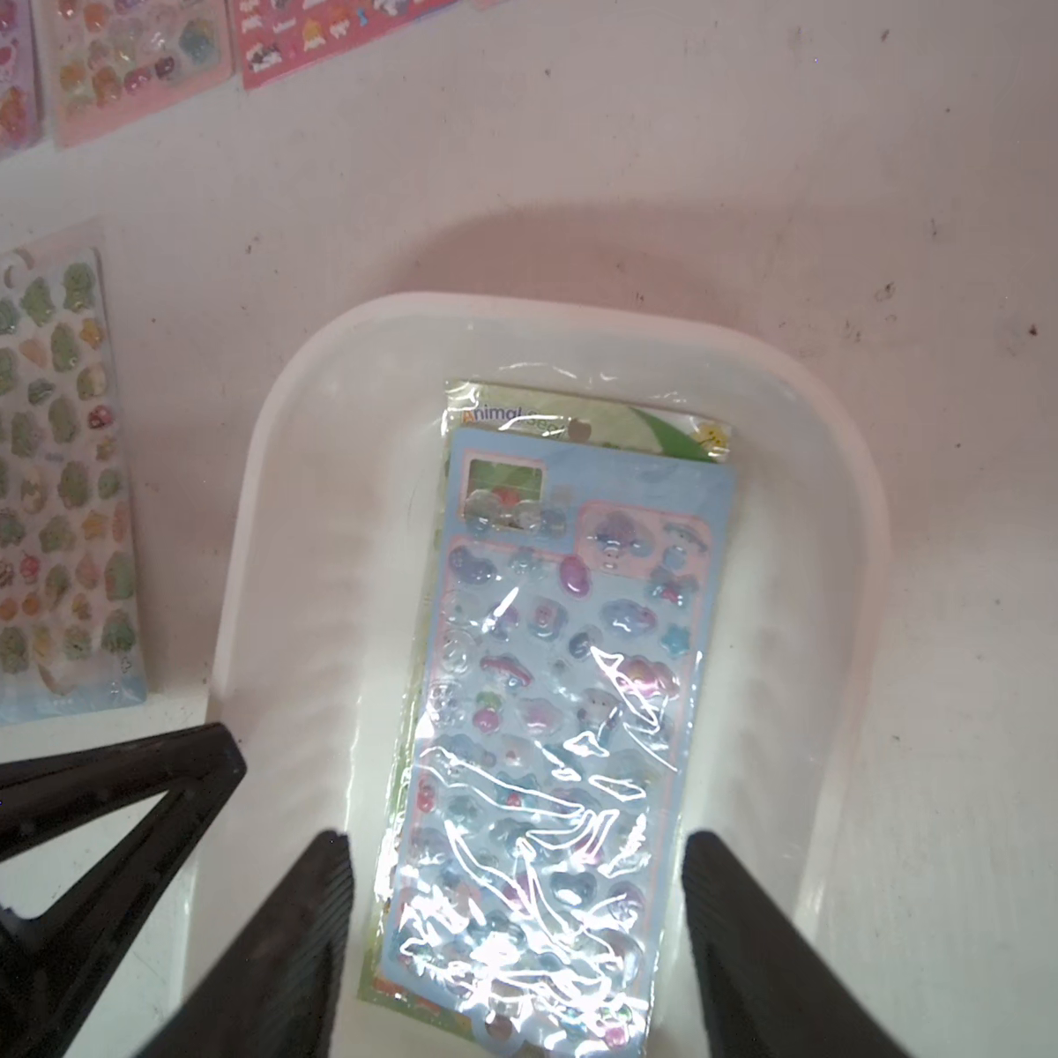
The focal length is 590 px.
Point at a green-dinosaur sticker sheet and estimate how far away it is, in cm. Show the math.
Pixel: (50, 548)
Edges: (20, 254), (69, 712)
Apparent span = sqrt((69 - 20)**2 + (712 - 254)**2) = 461 px
Actual span ~ 19.9 cm
Distance = focal length * actual span / apparent span = 590 * 19.9 / 461 = 25.5 cm
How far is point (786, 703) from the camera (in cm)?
19.7
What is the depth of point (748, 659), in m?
0.200
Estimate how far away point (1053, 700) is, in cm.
18.0
